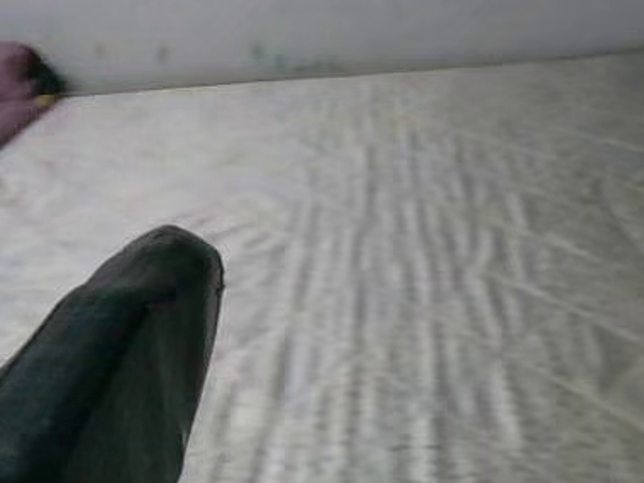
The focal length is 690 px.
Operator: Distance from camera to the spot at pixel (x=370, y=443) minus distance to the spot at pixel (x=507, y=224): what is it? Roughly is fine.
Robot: roughly -0.25m
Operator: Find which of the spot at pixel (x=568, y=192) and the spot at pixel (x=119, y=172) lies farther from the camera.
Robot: the spot at pixel (x=119, y=172)
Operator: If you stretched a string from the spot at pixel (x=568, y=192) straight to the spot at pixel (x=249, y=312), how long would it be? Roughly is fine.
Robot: roughly 0.43m
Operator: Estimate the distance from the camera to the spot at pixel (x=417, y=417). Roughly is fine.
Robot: roughly 0.59m
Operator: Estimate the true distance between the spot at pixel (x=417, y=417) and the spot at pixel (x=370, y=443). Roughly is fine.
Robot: roughly 0.05m
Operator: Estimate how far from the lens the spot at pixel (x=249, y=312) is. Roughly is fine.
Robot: roughly 0.75m
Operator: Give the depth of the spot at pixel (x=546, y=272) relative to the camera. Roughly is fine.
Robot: roughly 0.74m
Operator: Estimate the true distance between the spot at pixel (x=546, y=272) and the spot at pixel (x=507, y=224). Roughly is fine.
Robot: roughly 0.10m
